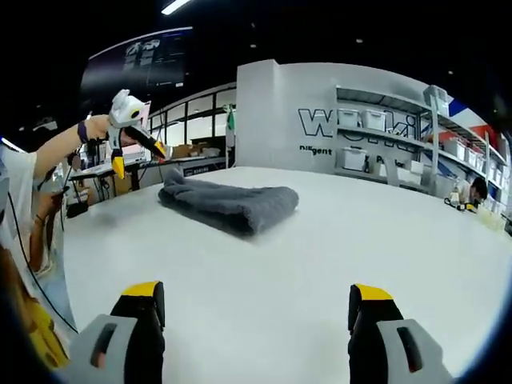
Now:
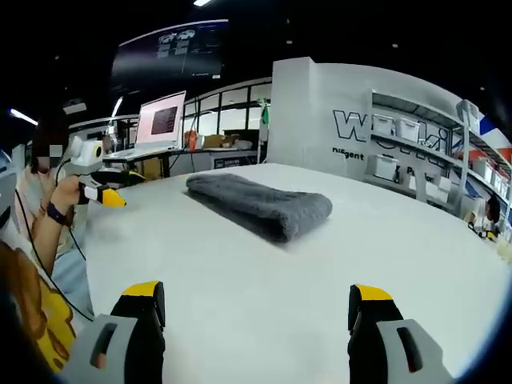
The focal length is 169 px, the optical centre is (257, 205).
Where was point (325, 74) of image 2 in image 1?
[288, 75]
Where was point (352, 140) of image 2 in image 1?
[319, 136]
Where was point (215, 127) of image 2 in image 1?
[183, 137]
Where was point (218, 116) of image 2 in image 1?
[184, 126]
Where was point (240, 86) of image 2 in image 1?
[205, 93]
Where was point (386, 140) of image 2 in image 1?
[352, 132]
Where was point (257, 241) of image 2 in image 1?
[225, 237]
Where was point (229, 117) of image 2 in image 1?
[195, 126]
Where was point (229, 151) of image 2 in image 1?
[197, 160]
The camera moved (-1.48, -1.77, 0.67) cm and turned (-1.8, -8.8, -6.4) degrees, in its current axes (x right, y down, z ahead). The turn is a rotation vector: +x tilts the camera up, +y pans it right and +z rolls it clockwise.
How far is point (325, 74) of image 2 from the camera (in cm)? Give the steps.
Match in image 1: (288, 75)
Lens distortion: too large to triangulate
Depth by eye ≈ 190.3 cm
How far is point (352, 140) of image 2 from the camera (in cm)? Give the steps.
Match in image 1: (319, 136)
Lens distortion: too large to triangulate
Depth by eye ≈ 202.7 cm
